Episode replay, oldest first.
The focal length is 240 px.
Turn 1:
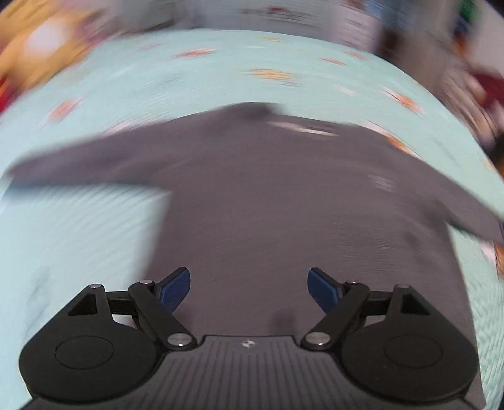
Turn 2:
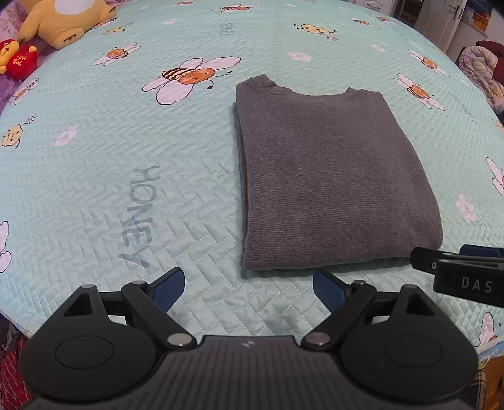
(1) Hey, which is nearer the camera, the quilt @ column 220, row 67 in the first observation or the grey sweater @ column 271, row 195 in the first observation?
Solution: The grey sweater
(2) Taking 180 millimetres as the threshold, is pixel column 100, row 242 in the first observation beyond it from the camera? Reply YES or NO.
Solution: YES
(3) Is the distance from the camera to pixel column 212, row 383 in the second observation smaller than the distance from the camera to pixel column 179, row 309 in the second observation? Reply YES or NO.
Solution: YES
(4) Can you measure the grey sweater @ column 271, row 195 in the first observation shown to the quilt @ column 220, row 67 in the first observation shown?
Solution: Roughly 513 millimetres
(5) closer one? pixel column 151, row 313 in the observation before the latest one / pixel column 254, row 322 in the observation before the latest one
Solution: Pixel column 151, row 313 in the observation before the latest one
